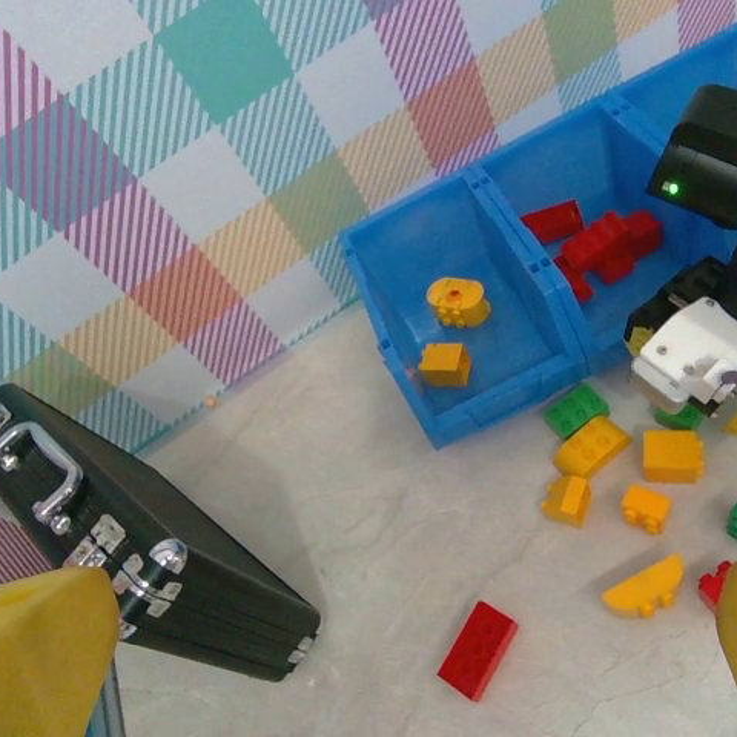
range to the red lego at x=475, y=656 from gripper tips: 39.4 centimeters
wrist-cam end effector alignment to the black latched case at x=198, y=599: 13.5 centimeters to the left, 22.5 centimeters down
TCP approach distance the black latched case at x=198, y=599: 21.1 centimeters
